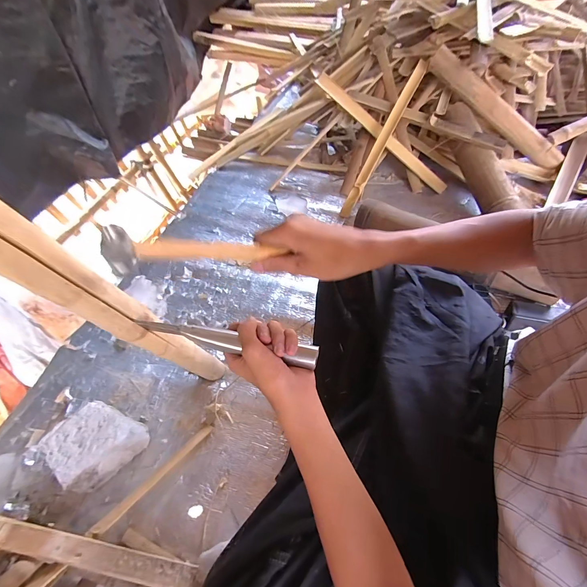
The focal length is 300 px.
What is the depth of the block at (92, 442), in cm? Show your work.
Edges: (59, 485), (142, 424)
True span ≈ 19.5 cm
Apparent span = √((142 − 59)² + (485 − 424)²) = 103 px
Distance = focal length × true span / apparent span = 300 × 19.5 / 103 = 56.8 cm
